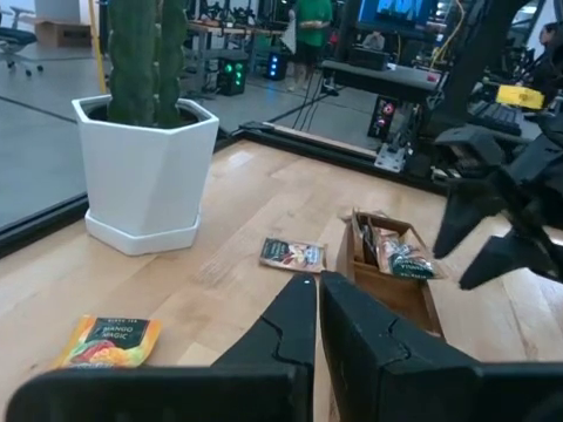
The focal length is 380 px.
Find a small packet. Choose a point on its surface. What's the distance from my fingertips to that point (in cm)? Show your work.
Where the fingertips would meet: at (314, 281), depth: about 11.0 cm
Small packet: at (290, 256), depth: about 44.4 cm
Ahead = object depth - fingertip depth = 44.4 - 11.0 = 33.4 cm
Right of the fingertips: about 0.3 cm
Down from the fingertips: about 2.9 cm
Total distance = sqrt(ahead^2 + right^2 + down^2) = sqrt(33.4^2 + 0.3^2 + 2.9^2) = 33.5 cm
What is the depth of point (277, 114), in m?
3.273
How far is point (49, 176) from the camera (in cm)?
208.0
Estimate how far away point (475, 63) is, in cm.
58.3
